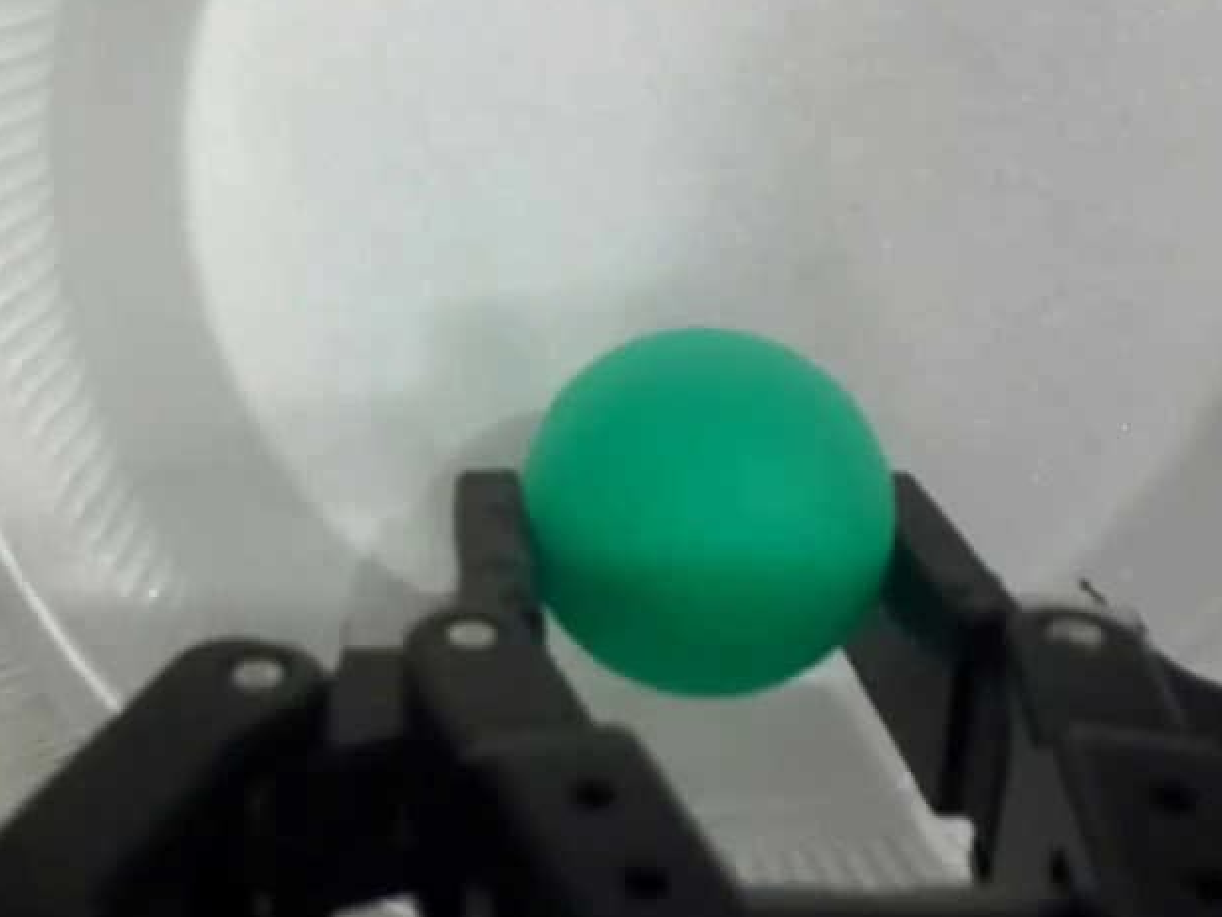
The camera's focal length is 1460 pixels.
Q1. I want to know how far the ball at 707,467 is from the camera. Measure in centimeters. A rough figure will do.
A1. 15

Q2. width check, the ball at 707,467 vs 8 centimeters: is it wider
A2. no

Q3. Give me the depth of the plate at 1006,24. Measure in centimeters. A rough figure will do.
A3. 20

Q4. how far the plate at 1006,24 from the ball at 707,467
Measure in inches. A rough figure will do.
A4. 4

